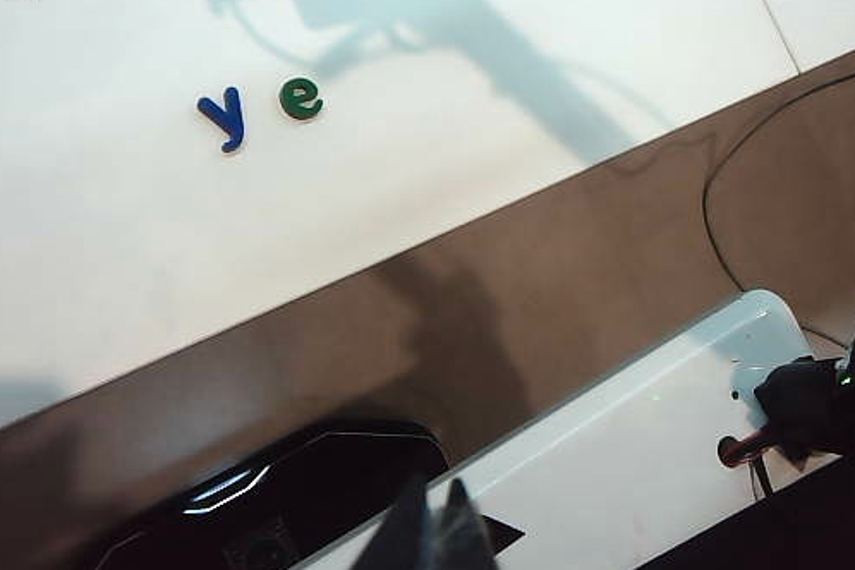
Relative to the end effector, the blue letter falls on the left.
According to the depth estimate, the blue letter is 16.8 inches from the camera.
